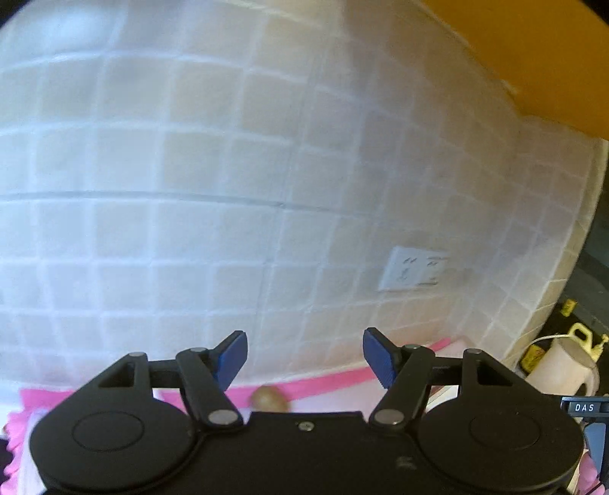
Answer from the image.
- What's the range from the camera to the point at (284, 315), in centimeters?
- 41.8 cm.
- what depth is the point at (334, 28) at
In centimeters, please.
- 24.2 cm.
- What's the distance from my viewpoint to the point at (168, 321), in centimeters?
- 33.5 cm.
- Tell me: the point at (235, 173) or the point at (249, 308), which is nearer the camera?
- The point at (235, 173).
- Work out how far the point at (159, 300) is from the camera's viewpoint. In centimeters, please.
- 31.8 cm.
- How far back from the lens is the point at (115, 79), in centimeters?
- 18.2 cm.
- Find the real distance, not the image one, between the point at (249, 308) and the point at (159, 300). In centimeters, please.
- 12.5 cm.
